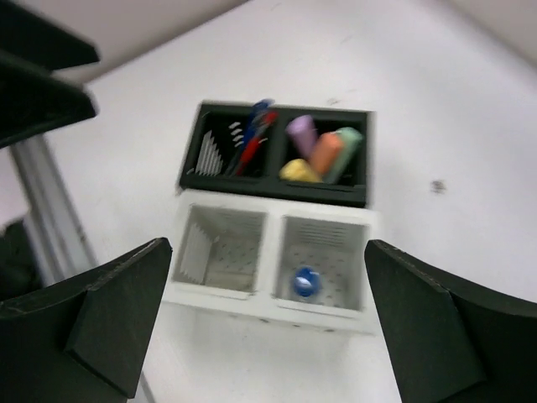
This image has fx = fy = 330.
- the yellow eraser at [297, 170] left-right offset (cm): 3.0 to the right
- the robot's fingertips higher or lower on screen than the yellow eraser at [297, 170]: lower
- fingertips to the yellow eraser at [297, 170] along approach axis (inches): 5.9
